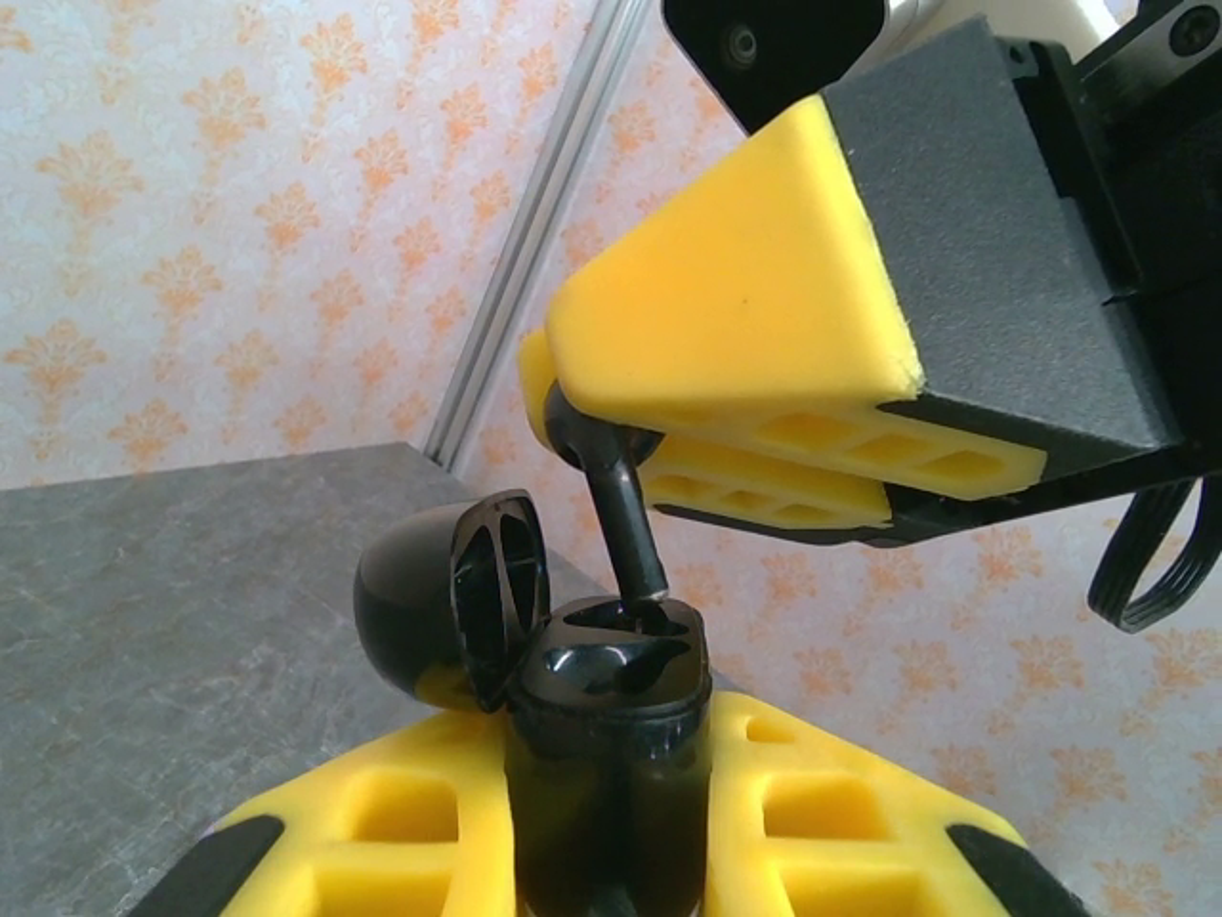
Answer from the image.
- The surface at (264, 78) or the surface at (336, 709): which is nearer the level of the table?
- The surface at (336, 709)
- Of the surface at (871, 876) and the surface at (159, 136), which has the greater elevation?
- The surface at (871, 876)
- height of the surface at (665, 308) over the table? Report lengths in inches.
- 13.3 inches
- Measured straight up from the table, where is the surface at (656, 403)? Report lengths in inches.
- 12.9 inches
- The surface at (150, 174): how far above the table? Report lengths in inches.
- 9.2 inches
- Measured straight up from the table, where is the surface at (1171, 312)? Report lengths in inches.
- 14.2 inches
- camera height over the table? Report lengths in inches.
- 13.7 inches
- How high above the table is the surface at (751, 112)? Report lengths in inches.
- 14.6 inches
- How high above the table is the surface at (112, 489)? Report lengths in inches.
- 0.0 inches
